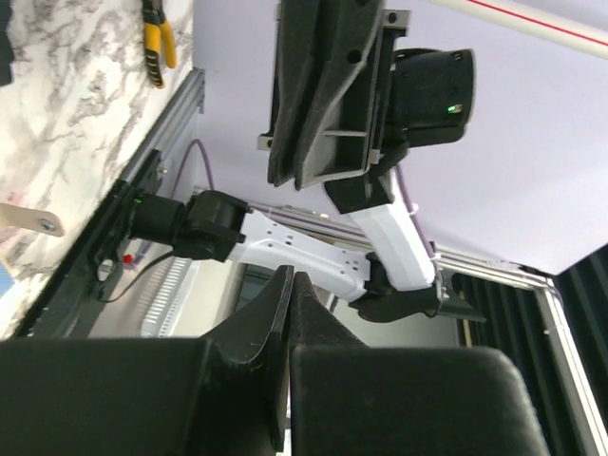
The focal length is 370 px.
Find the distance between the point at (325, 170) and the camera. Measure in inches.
7.6
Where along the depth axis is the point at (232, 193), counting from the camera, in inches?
34.7
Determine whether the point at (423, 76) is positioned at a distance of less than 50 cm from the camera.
yes
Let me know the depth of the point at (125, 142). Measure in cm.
43.2
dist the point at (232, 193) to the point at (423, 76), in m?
0.660
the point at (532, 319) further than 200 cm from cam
yes
